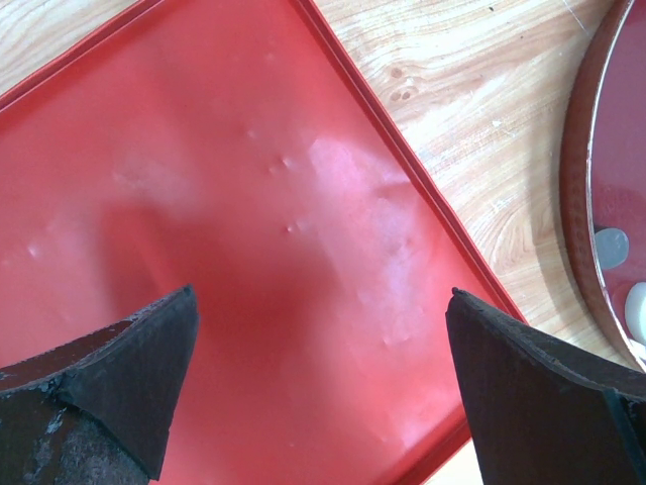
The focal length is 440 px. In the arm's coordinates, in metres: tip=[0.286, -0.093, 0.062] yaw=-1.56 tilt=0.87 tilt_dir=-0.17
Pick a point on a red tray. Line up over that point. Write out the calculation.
Red tray: pixel (194, 157)
Spot straight below the gripper: (296, 279)
Error right in the picture: about -0.045 m
Error up in the picture: about 0.053 m
Picture right, in the arm's axes = (cos(yaw), sin(yaw)) = (cos(-1.56), sin(-1.56)) = (0.011, -1.000)
Picture up, in the arm's axes = (-sin(yaw), cos(yaw)) = (1.000, 0.011)
Move = error right * picture right + error up * picture up = -0.045 * (0.011, -1.000) + 0.053 * (1.000, 0.011) = (0.053, 0.046) m
Goal = tip + move = (0.286, -0.093) + (0.053, 0.046) = (0.339, -0.047) m
Distance to move = sqrt(0.053^2 + 0.046^2) = 0.070 m
Already lined up (within 0.02 m)? 0.070 >= 0.02, so no
